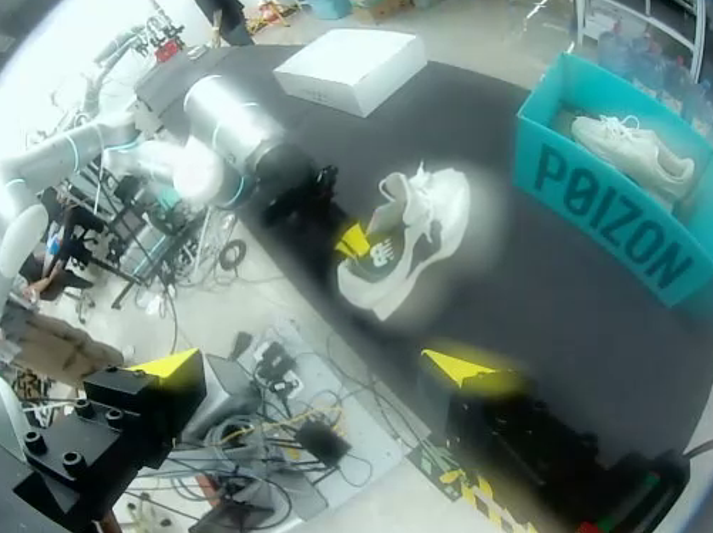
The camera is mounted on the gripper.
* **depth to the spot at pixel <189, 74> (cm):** 152.4
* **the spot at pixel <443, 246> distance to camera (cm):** 45.5
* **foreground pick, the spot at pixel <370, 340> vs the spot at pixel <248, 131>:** spot at pixel <248, 131>
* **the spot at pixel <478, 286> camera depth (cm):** 44.3
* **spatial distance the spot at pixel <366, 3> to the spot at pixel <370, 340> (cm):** 327.1
